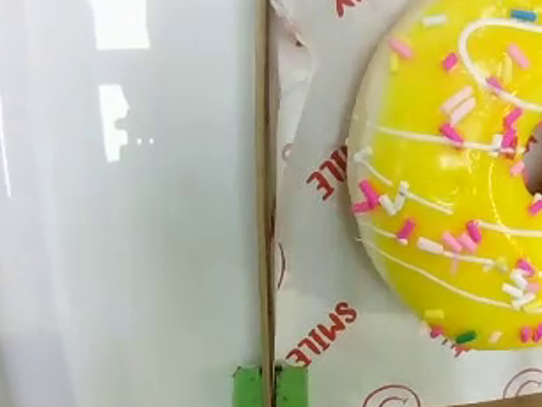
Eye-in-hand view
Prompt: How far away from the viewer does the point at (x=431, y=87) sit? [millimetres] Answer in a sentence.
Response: Seen from the camera, the point at (x=431, y=87) lies at a depth of 120 mm.

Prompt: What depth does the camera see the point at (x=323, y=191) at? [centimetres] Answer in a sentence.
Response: Relative to the camera, the point at (x=323, y=191) sits at a depth of 15.1 cm.

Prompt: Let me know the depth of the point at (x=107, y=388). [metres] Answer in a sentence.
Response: The estimated depth of the point at (x=107, y=388) from the camera is 0.156 m.

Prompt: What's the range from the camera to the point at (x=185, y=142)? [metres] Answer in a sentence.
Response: The estimated depth of the point at (x=185, y=142) from the camera is 0.145 m.

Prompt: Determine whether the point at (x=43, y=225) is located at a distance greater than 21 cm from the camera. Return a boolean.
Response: False

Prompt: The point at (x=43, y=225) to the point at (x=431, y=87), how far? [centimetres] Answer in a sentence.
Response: From the point at (x=43, y=225) to the point at (x=431, y=87) it is 9.2 cm.

